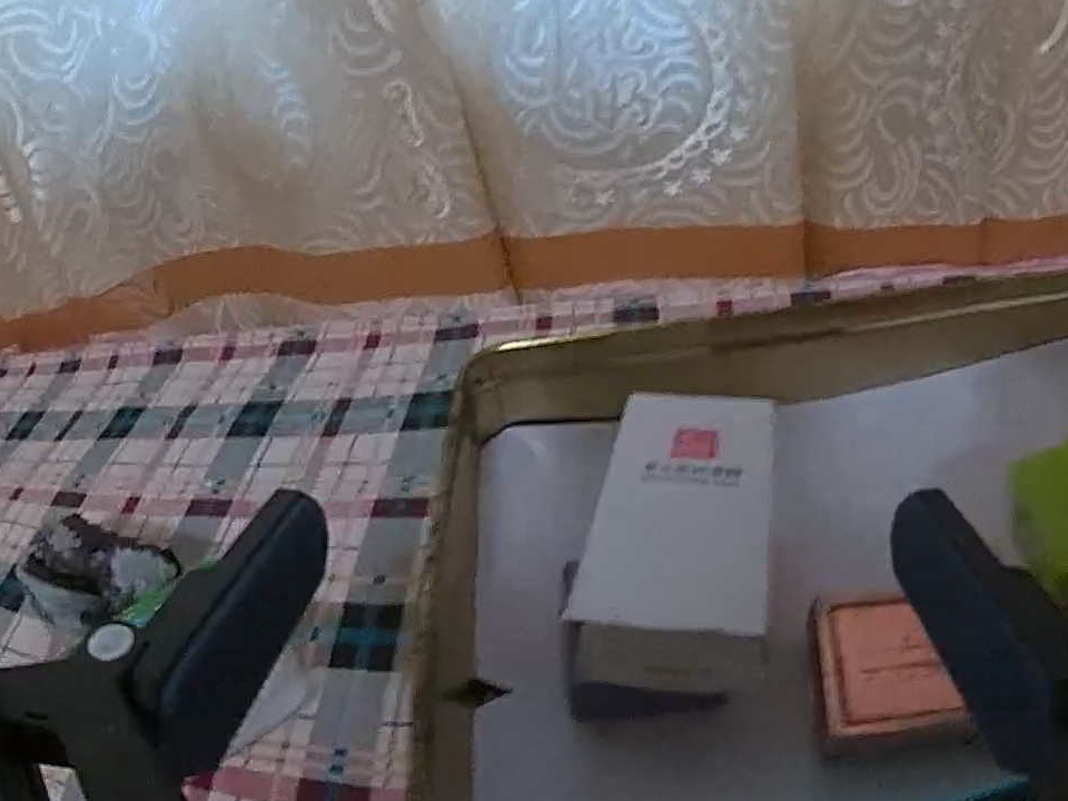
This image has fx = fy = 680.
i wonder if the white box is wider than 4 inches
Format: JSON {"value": false}
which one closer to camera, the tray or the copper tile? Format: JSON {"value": "copper tile"}
